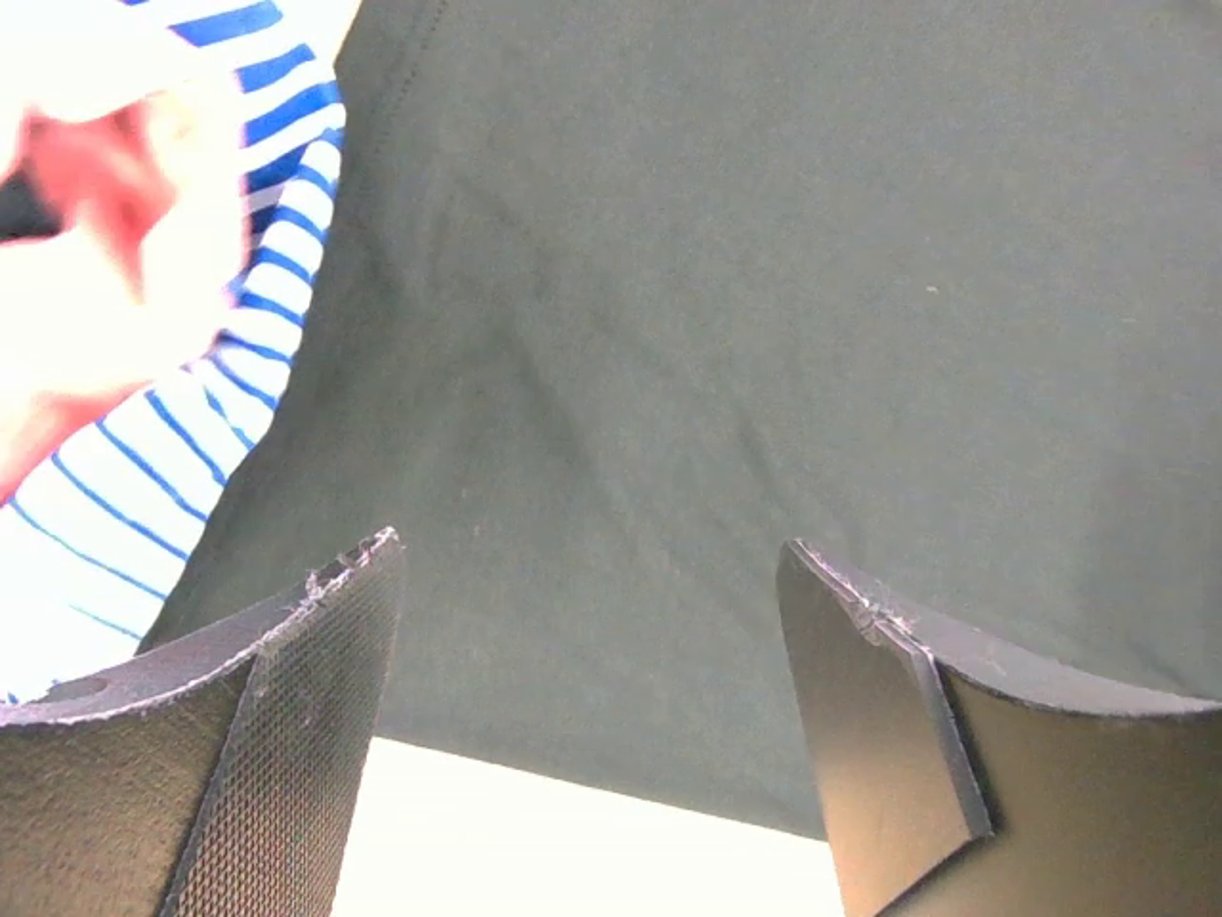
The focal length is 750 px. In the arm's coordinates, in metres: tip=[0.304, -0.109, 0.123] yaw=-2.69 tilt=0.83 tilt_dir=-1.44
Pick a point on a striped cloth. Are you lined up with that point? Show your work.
Striped cloth: at (104, 526)
Going straight down, the gripper lands at: (489, 483)
Error right in the image ≈ -0.092 m
Error up in the image ≈ 0.005 m (as if seen from straight overhead; perspective puts the point's pixel below the landing spot)
Image right, in the arm's axes = (cos(yaw), sin(yaw)) = (cos(-2.69), sin(-2.69)) = (-0.900, -0.436)
Image up, in the arm's axes = (-sin(yaw), cos(yaw)) = (0.436, -0.900)
Move = error right × image right + error up × image up = -0.092 × (-0.900, -0.436) + 0.005 × (0.436, -0.900) = (0.085, 0.036) m
New position = tip + move = (0.304, -0.109) + (0.085, 0.036) = (0.389, -0.073) m
Length of the move = √(0.085² + 0.036²) = 0.092 m
Lined up (within 0.02 m)? 0.092 ≥ 0.02, so no
